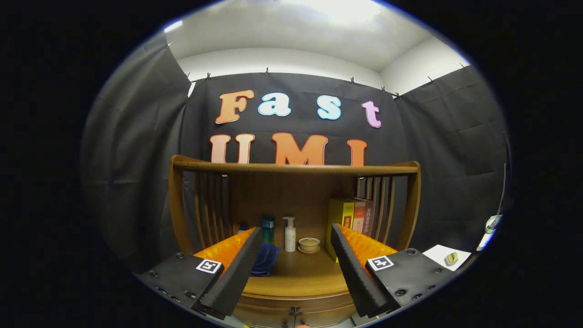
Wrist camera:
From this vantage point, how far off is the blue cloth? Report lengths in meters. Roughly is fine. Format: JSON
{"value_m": 0.39}
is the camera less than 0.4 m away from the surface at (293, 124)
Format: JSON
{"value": false}
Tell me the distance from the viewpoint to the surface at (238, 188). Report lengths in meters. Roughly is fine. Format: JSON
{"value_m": 0.60}
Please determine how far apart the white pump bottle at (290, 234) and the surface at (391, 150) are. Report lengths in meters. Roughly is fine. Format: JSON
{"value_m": 1.09}
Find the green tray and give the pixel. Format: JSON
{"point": null}
